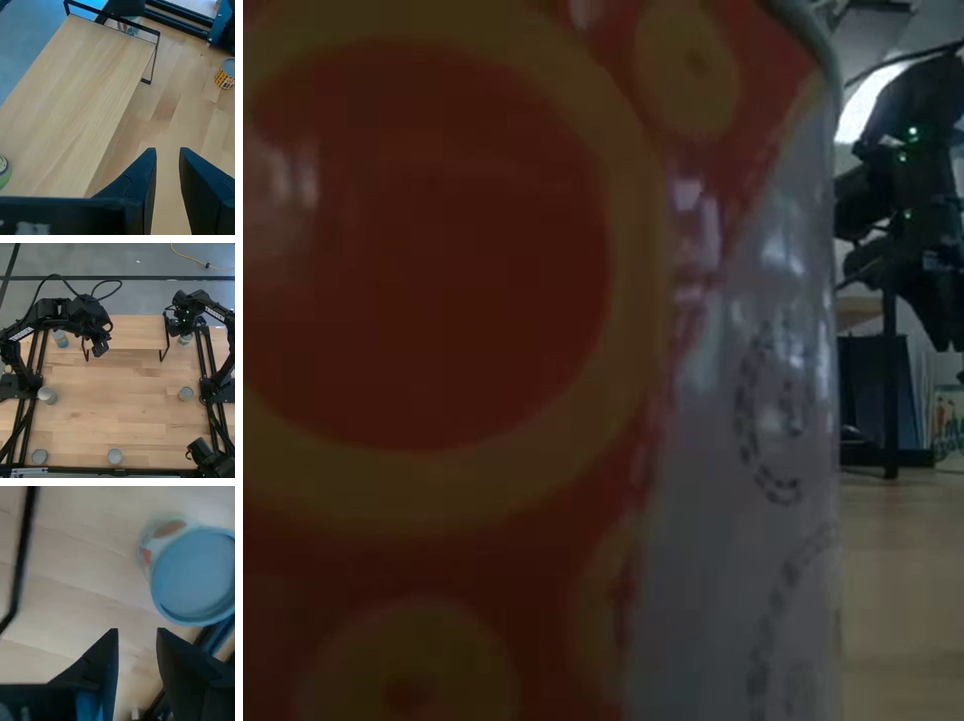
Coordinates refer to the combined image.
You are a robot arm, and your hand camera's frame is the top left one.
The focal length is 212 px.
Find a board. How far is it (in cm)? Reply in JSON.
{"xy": [66, 98], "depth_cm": 36.9}
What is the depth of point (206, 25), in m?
0.65
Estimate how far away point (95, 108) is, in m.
0.37
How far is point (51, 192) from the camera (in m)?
0.31
